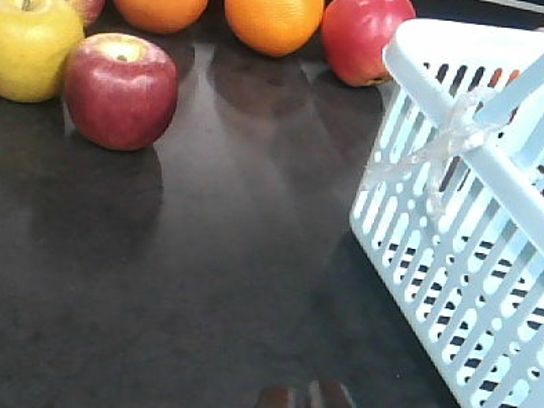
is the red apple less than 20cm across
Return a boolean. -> True
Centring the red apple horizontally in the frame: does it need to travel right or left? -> Right.
